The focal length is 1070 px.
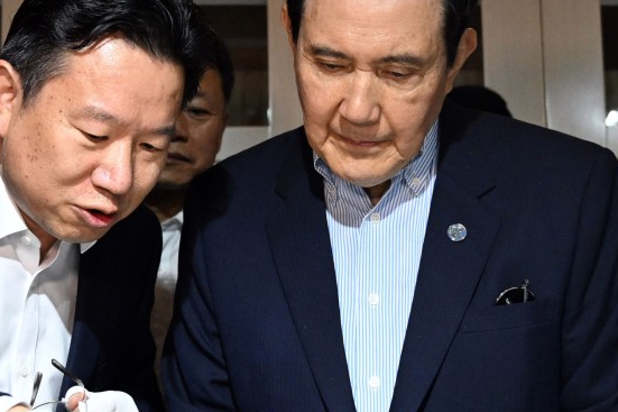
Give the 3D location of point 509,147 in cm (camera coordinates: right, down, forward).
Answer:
(27, -8, 146)

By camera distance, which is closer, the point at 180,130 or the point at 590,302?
the point at 590,302

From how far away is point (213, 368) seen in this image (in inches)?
54.5

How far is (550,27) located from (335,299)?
5.18ft

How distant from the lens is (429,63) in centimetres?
133

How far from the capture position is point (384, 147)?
135 cm

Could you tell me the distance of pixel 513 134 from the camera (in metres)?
1.48

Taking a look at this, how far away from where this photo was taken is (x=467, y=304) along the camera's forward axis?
4.29 ft

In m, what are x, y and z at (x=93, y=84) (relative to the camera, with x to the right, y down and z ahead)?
(-0.24, -0.13, 1.18)

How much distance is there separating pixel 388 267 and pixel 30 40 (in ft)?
1.73

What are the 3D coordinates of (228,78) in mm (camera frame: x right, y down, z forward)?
(-164, -259, 2169)

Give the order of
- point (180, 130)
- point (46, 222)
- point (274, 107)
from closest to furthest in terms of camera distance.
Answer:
1. point (46, 222)
2. point (180, 130)
3. point (274, 107)

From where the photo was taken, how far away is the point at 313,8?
4.44 ft

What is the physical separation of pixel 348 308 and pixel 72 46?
0.47m

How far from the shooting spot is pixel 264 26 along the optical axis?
271cm

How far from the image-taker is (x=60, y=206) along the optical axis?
121 centimetres

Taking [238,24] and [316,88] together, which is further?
[238,24]

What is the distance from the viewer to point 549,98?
269 cm

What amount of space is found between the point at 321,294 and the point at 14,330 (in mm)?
392

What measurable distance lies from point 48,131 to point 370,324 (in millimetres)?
470

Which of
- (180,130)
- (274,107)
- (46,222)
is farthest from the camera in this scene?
(274,107)

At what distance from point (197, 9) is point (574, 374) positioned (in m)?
0.65

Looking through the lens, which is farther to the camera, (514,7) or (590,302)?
(514,7)
